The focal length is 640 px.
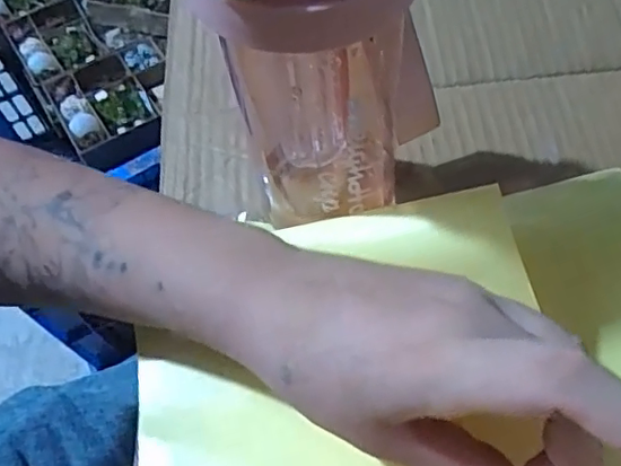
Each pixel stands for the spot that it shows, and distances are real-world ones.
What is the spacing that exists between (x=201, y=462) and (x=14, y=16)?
944 mm

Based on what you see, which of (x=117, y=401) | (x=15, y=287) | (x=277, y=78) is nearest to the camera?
(x=15, y=287)

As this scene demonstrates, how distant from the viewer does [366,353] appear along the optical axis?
21.5cm

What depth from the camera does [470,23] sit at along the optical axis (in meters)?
0.417

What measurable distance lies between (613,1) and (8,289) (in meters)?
0.395

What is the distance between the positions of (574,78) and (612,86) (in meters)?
0.023

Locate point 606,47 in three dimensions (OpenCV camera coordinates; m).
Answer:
(0.189, -0.118, 0.396)

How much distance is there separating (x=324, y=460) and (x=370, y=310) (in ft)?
0.288

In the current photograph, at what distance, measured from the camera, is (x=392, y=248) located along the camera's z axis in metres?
0.282

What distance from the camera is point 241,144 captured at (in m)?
0.386

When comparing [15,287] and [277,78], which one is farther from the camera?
[277,78]

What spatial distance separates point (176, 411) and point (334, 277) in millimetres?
111

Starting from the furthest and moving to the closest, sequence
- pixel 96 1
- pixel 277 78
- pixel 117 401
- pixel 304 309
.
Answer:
1. pixel 96 1
2. pixel 117 401
3. pixel 277 78
4. pixel 304 309

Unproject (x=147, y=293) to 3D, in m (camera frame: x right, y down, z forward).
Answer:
(-0.064, 0.024, 0.259)

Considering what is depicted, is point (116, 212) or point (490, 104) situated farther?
point (490, 104)

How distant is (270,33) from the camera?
206 mm

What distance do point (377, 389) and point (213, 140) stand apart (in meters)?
0.223

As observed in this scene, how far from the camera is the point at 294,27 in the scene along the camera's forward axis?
20.4cm

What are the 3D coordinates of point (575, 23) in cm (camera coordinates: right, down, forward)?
(17.4, -13.8, 41.0)

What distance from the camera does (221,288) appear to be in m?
0.253

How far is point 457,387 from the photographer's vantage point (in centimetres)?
19.6

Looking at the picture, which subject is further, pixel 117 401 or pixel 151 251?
pixel 117 401

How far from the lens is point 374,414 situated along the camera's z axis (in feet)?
0.719
